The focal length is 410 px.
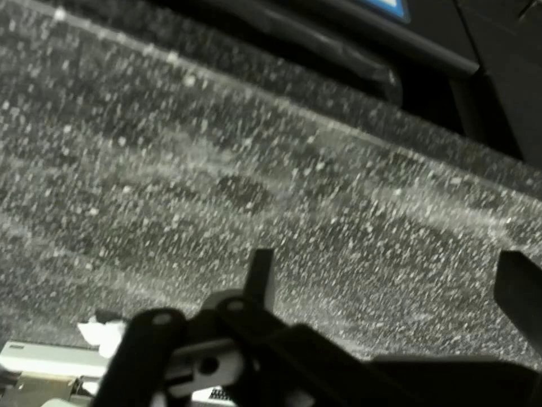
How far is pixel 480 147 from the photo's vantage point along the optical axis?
235 millimetres

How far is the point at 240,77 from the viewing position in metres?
0.191

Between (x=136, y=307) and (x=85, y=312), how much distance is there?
0.183 feet

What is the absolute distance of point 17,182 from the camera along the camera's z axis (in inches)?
10.33

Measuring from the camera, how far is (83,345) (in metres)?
0.466

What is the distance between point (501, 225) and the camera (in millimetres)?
244

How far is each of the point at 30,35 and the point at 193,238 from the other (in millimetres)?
148

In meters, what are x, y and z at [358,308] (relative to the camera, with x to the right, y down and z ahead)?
(0.073, 0.088, 0.342)

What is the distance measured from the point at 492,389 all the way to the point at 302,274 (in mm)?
228

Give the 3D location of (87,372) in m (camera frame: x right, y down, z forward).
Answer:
(-0.199, 0.185, 0.471)

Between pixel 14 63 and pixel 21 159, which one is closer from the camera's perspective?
pixel 14 63

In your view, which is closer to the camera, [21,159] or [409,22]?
[21,159]

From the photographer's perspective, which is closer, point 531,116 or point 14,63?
point 14,63

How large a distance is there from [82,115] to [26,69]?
0.096 feet

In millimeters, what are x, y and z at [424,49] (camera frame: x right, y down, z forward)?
(132, -132, 345)

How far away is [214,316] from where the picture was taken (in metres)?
0.114

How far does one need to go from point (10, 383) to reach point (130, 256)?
31.8 centimetres

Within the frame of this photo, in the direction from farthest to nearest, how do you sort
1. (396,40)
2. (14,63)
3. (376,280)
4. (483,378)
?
(396,40) > (376,280) > (14,63) > (483,378)

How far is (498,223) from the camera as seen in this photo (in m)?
0.243

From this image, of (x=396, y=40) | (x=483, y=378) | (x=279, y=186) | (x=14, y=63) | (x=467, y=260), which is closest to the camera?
(x=483, y=378)

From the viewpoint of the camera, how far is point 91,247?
0.310 metres

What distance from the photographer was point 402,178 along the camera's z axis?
224mm

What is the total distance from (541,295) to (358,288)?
19.9 cm
